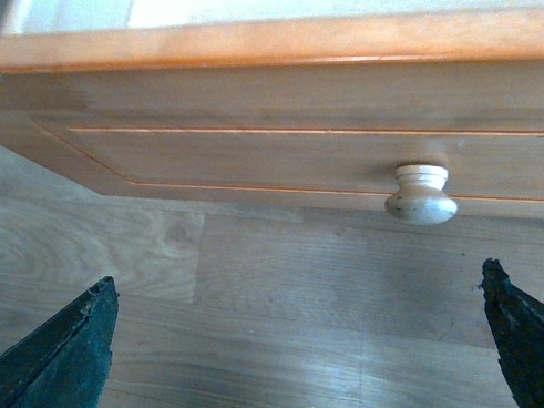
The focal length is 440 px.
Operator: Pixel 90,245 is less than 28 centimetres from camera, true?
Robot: No
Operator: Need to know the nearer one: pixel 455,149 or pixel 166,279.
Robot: Pixel 455,149
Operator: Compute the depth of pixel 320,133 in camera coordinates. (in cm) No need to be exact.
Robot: 15 centimetres
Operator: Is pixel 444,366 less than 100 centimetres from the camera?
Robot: Yes
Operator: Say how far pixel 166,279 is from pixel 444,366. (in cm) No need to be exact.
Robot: 31 centimetres
